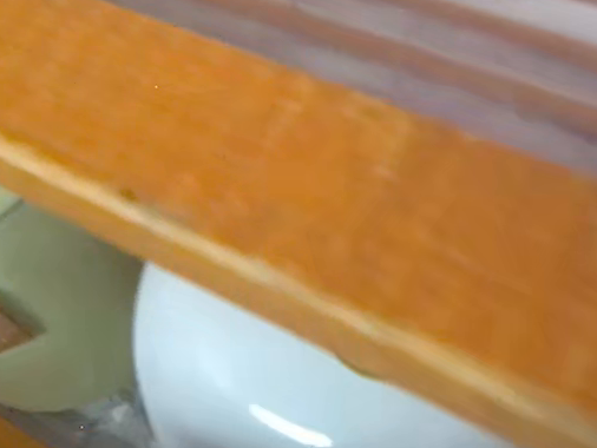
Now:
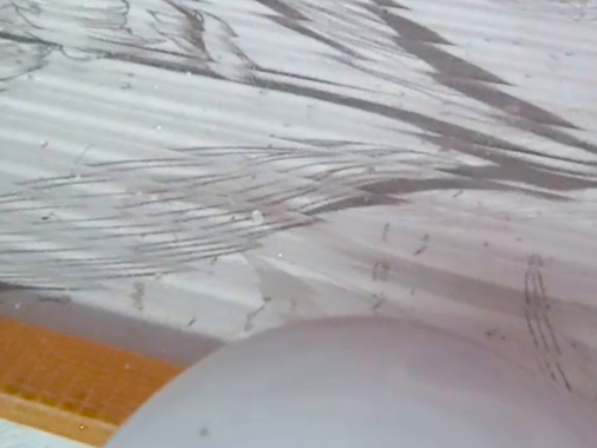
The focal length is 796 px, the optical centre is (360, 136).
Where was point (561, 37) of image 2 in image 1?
out of view
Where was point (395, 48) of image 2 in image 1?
out of view
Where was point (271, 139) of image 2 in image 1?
out of view
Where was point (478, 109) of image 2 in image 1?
out of view
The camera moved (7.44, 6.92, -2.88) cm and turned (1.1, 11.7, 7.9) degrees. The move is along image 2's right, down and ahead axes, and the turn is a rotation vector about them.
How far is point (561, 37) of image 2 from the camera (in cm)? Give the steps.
Match in image 1: out of view, so can't triangulate
Estimated depth ≈ 25.3 cm
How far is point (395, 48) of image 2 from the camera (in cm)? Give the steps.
Match in image 1: out of view, so can't triangulate
Estimated depth ≈ 25.4 cm
